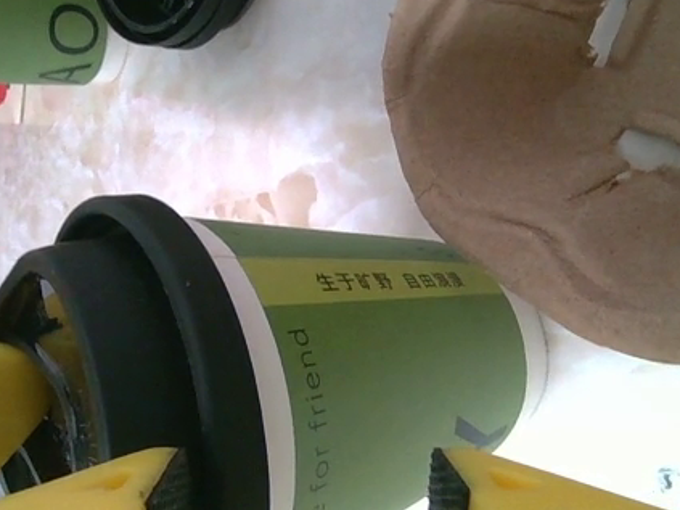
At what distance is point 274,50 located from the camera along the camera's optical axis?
0.257 m

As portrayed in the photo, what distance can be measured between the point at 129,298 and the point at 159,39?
0.627 ft

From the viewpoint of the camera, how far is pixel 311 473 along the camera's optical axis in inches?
4.11

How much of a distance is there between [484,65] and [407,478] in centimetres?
9.4

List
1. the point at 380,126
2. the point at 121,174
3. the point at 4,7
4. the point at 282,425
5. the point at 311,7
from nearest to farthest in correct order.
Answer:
the point at 282,425 → the point at 380,126 → the point at 311,7 → the point at 4,7 → the point at 121,174

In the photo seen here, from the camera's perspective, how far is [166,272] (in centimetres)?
10.1

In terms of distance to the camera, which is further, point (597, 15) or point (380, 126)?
point (380, 126)

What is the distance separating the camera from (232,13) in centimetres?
26.1

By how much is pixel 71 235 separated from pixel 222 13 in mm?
163

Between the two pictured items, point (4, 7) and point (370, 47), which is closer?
point (370, 47)

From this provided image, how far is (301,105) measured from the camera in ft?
0.808

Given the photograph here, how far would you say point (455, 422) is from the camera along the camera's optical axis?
137 millimetres

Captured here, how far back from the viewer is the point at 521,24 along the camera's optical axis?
0.145 metres

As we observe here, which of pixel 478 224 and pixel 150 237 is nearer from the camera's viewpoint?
pixel 150 237

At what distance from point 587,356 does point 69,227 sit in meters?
0.129

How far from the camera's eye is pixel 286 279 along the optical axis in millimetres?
116

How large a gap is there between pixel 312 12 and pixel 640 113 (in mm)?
134

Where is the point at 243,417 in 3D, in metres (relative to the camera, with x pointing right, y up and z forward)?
(-0.015, -0.025, 0.097)

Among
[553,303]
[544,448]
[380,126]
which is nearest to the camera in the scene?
[553,303]

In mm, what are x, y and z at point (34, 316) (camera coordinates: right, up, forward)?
(-65, -13, 130)

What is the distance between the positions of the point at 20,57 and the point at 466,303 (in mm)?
291

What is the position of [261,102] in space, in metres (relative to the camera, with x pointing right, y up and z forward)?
(-0.034, 0.065, 0.265)

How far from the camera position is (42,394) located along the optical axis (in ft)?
0.444
